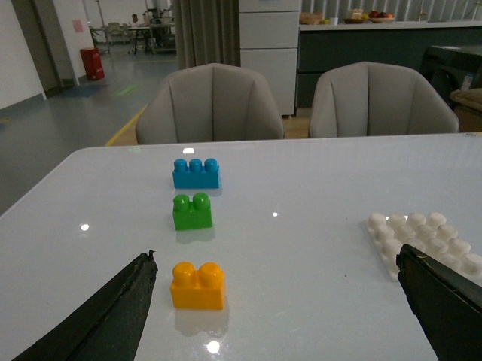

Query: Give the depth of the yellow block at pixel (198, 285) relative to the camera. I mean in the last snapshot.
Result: 14.5 inches
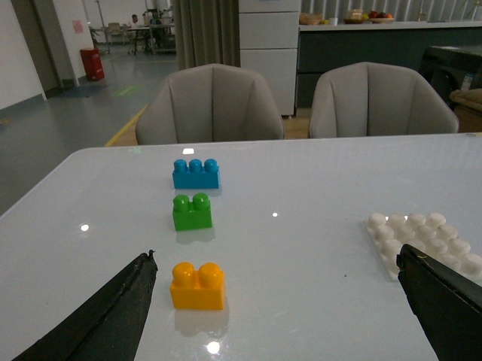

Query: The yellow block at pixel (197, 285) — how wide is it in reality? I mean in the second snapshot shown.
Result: 2.6 inches
